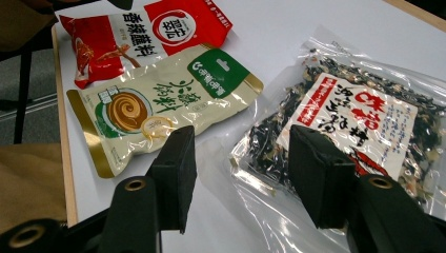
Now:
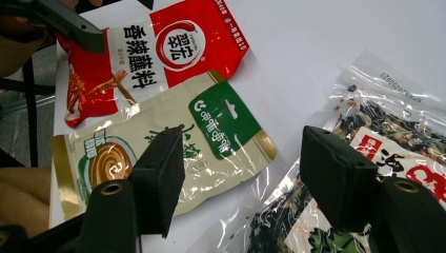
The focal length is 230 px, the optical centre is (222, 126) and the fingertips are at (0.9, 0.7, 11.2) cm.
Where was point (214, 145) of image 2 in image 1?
[212, 91]
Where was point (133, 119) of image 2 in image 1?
[140, 78]
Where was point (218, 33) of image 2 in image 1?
[205, 17]
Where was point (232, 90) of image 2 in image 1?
[223, 52]
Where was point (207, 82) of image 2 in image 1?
[201, 50]
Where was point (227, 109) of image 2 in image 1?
[220, 65]
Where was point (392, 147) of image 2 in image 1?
[344, 83]
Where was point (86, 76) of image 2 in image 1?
[94, 46]
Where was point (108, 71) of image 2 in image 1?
[113, 44]
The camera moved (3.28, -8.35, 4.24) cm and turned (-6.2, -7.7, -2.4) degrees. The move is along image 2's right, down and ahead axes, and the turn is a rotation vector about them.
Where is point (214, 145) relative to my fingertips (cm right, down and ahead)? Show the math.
In image 1: (212, 91)
Lens distortion: small
With the camera's turn undone = (212, 91) rotated by (6.2, 7.7, 2.4) degrees = (245, 65)
Parallax in y = 65 - 145 = -80 px
Pixels from centre = 65 - 126 = -61 px
Depth = (focal length * move down - pixels from centre * move ahead) / parallax = (230 * (-8.35) - (-61) * 4.24) / (-80) = (-1920.5 - (-258.64)) / (-80) = -1661.86 / (-80) = 20.8 cm
Right of the camera = (x - centre x) * depth / focal length = (214 - 222) * 20.8 / 230 = -0.7 cm
Down from the camera = (y - centre y) * depth / focal length = (145 - 126) * 20.8 / 230 = 1.7 cm
From the fingertips = (right, down, depth) - fingertips = (-0.7, 1.7, 20.8) - (0.9, 0.7, 11.2) = (-1.6, 1.0, 9.6) cm
Between the fingers? no
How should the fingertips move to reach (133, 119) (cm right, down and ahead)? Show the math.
In image 1: (140, 78)
Lens distortion: small
With the camera's turn undone = (140, 78) rotated by (6.2, 7.7, 2.4) degrees = (174, 51)
Parallax in y = 51 - 119 = -68 px
Pixels from centre = 51 - 126 = -75 px
Depth = (focal length * move down - pixels from centre * move ahead) / parallax = (230 * (-8.35) - (-75) * 4.24) / (-68) = (-1920.5 - (-318)) / (-68) = -1602.5 / (-68) = 23.6 cm
Right of the camera = (x - centre x) * depth / focal length = (133 - 222) * 23.6 / 230 = -9.1 cm
Down from the camera = (y - centre y) * depth / focal length = (119 - 126) * 23.6 / 230 = -0.7 cm
From the fingertips = (right, down, depth) - fingertips = (-9.1, -0.7, 23.6) - (0.9, 0.7, 11.2) = (-10.0, -1.4, 12.4) cm
Between the fingers? no
